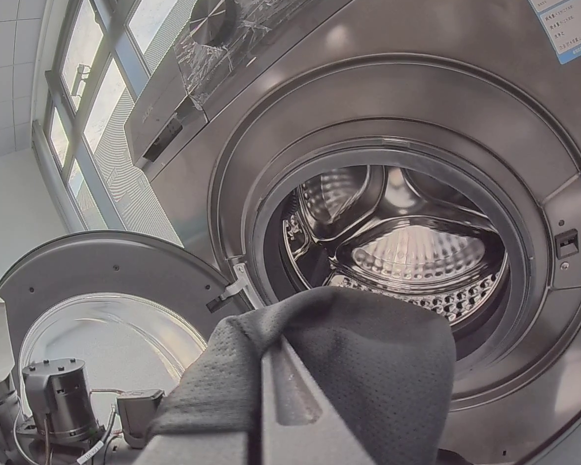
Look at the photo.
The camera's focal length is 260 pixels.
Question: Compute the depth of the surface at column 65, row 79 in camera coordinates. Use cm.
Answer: 177.3 cm

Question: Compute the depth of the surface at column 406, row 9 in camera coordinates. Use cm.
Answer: 13.4 cm

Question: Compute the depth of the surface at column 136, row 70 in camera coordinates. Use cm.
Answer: 119.9 cm

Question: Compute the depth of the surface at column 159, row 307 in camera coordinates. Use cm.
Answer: 31.8 cm

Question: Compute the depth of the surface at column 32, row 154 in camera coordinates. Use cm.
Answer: 248.8 cm

